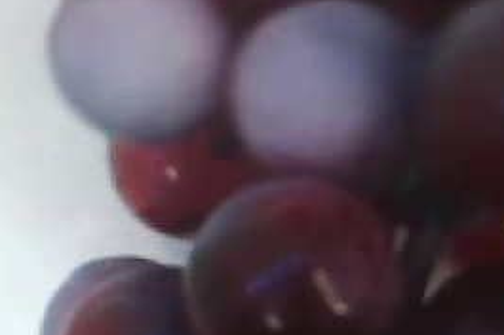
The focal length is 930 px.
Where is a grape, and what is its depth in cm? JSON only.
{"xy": [137, 35], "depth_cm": 9.5}
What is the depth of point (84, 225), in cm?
14.3
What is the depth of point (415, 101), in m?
0.086
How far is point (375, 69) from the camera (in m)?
0.087
